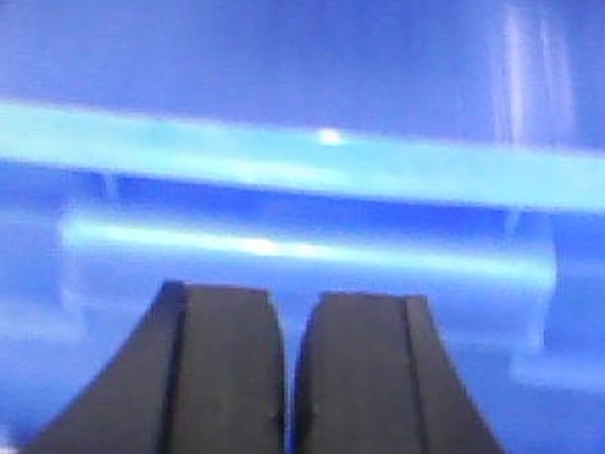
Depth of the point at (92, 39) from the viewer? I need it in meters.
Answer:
Somewhere near 0.462 meters.
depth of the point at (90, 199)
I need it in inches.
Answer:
8.7 inches from the camera.
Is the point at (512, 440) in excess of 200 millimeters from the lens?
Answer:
yes
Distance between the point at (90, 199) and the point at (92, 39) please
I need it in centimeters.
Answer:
~26.0 centimeters
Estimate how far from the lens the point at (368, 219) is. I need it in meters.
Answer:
Looks like 0.223 meters.
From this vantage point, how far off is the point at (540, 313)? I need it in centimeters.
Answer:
Around 22.7 centimeters.
